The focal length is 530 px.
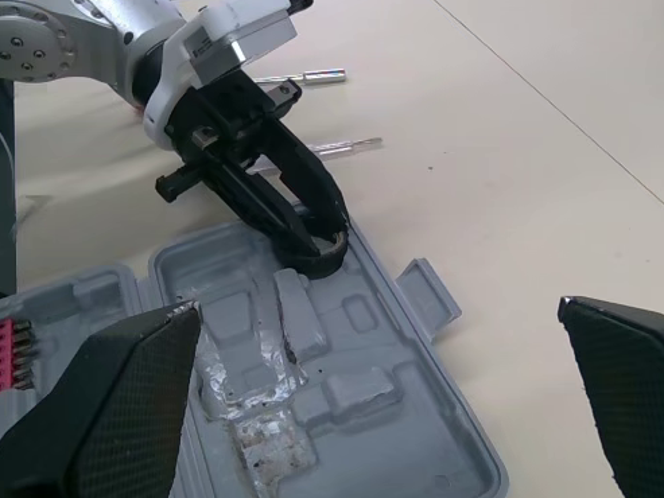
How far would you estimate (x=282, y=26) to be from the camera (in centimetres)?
25.0

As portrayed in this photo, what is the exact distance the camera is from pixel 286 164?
1.015 ft

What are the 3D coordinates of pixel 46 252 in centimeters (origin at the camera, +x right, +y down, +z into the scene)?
(-18.8, 0.2, 34.6)

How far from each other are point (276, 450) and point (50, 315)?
0.16 m

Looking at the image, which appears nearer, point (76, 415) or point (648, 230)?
point (76, 415)

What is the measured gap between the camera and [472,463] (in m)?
0.23

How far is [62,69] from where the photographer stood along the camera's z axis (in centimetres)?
30.1

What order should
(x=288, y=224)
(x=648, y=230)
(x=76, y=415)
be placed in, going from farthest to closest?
(x=648, y=230) → (x=288, y=224) → (x=76, y=415)

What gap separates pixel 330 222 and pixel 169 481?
0.24 m

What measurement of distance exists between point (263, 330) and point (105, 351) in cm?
21.6

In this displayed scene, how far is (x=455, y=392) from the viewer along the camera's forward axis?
24.8cm

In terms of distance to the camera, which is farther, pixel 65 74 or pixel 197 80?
pixel 65 74

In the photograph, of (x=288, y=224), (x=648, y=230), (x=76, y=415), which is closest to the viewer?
(x=76, y=415)

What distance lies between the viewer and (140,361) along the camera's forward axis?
0.07 meters

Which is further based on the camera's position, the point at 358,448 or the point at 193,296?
the point at 193,296

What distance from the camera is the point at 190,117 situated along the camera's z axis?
279mm

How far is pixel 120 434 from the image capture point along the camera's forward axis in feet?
0.21

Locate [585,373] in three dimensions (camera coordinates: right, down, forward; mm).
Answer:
(45, 22, 93)

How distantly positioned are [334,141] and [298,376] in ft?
0.67

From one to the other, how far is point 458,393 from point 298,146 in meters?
0.16

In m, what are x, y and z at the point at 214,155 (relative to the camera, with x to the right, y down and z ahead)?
(-0.063, -0.050, 0.284)

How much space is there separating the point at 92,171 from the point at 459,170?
273 mm

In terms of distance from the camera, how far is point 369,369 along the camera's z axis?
0.26 metres
